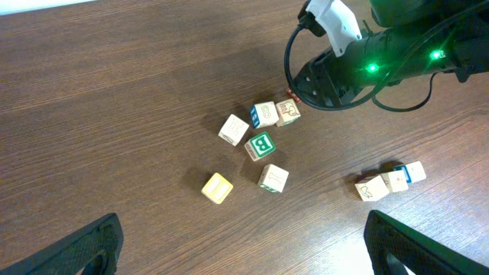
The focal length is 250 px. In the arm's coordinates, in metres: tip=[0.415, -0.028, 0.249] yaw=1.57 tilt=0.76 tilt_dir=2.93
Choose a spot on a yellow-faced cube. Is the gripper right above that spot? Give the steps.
Yellow-faced cube: at (218, 187)
Going straight down, the gripper lands at: (206, 214)
Offset right in the image ~ 0.012 m
Offset up in the image ~ 0.034 m
Image right, in the arm's axes = (cos(yaw), sin(yaw)) = (cos(1.57), sin(1.57)) = (0.001, 1.000)
Image up, in the arm's axes = (-sin(yaw), cos(yaw)) = (-1.000, 0.001)
Move = offset right * image right + offset up * image up = 0.012 * (0.001, 1.000) + 0.034 * (-1.000, 0.001) = (-0.034, 0.012) m
Goal = tip + move = (0.415, -0.028) + (-0.034, 0.012) = (0.381, -0.016) m
Length of the move = sqrt((-0.034)**2 + 0.012**2) = 0.036 m
Lined up (within 0.02 m)? 0.036 >= 0.02, so no
